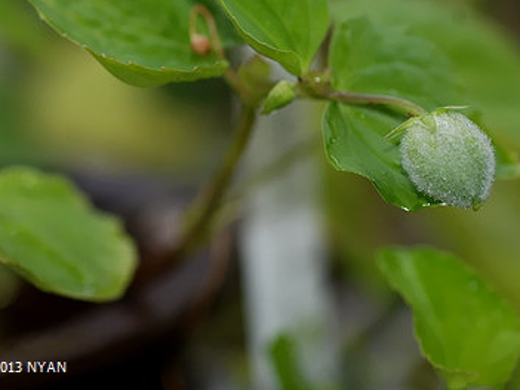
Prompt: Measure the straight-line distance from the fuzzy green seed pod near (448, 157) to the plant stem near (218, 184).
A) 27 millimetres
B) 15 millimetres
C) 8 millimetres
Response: A

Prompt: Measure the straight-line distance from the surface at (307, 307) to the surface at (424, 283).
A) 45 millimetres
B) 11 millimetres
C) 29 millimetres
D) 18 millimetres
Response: A

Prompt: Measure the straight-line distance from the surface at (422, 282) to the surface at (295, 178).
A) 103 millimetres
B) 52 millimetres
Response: B

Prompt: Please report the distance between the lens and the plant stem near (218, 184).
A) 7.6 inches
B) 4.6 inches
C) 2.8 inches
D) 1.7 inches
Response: B

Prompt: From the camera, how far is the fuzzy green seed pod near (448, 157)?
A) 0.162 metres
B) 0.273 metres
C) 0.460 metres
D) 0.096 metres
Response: D

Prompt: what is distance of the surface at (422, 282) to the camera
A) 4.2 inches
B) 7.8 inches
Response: A

